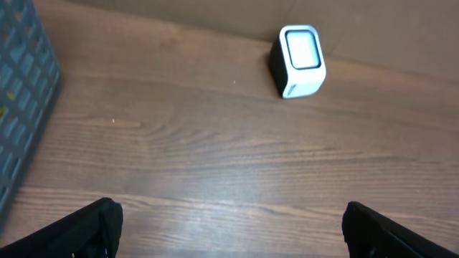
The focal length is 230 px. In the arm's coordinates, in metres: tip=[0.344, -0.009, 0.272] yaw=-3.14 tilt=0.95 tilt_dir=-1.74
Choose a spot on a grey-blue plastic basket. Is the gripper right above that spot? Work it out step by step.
Grey-blue plastic basket: at (29, 65)
Where the gripper would land: (184, 237)
Offset right in the image ≈ -0.211 m
Offset up in the image ≈ 0.180 m
Image right, in the arm's axes = (cos(yaw), sin(yaw)) = (cos(-3.14), sin(-3.14)) = (-1.000, -0.002)
Image up, in the arm's axes = (-sin(yaw), cos(yaw)) = (0.002, -1.000)
Move = offset right · image right + offset up · image up = -0.211 · (-1.000, -0.002) + 0.180 · (0.002, -1.000) = (0.211, -0.180) m
Target = tip + move = (0.344, -0.009) + (0.211, -0.180) = (0.555, -0.189) m
Length of the move = √(0.211² + (-0.180)²) = 0.277 m
Lined up (within 0.02 m)? 0.277 ≥ 0.02, so no
